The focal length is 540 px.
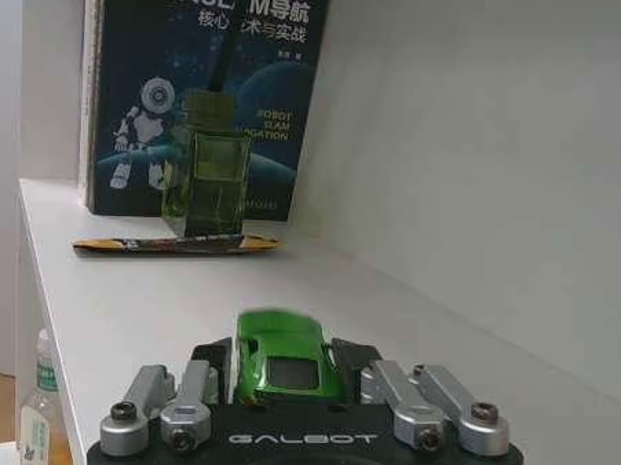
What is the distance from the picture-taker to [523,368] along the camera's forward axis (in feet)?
0.953

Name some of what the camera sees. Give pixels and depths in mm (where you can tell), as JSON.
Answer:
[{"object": "tiny green toy car", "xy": [285, 355]}, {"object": "yellow-black pen", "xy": [174, 244], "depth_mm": 379}]

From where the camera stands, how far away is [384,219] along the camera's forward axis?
41.3cm

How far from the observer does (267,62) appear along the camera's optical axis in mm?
475

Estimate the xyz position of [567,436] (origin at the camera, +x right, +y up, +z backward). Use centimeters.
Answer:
(10.6, -8.5, -23.3)

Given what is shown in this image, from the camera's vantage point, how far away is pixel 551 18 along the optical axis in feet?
0.970

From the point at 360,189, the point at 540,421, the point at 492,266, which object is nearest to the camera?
the point at 540,421

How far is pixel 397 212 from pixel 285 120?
0.523 feet

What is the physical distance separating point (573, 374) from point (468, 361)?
5.1 centimetres

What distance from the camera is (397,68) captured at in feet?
1.313

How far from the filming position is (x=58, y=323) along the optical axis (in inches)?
9.93

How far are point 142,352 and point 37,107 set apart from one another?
419 mm

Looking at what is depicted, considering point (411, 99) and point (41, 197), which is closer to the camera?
point (411, 99)

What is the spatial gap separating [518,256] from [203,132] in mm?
226

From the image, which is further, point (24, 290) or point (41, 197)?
point (24, 290)

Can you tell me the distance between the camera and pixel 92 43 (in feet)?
1.466

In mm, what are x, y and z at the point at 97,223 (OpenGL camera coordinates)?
(-177, 7, -431)

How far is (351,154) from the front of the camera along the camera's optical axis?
1.469ft
